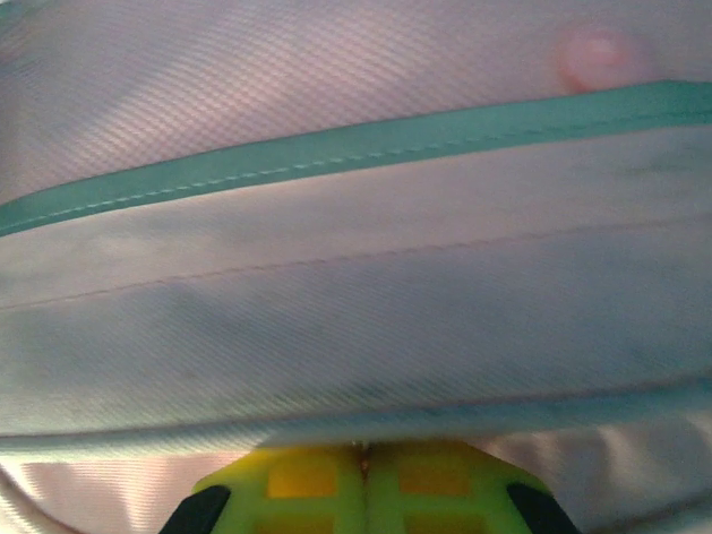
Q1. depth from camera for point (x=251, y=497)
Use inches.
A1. 2.4 inches

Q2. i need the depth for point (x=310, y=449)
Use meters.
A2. 0.073 meters

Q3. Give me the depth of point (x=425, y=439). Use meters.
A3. 0.073 meters

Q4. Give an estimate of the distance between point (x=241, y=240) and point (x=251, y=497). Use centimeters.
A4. 4.4 centimeters

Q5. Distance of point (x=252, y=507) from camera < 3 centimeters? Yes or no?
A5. no

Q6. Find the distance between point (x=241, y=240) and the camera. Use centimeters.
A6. 8.4 centimeters

